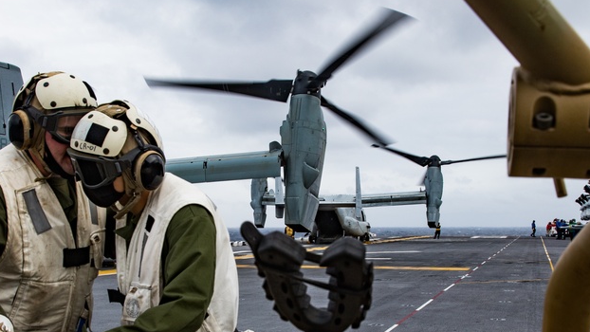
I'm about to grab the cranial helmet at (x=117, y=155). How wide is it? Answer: About 0.23 metres across.
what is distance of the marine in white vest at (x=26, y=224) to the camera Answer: About 2.07 metres.
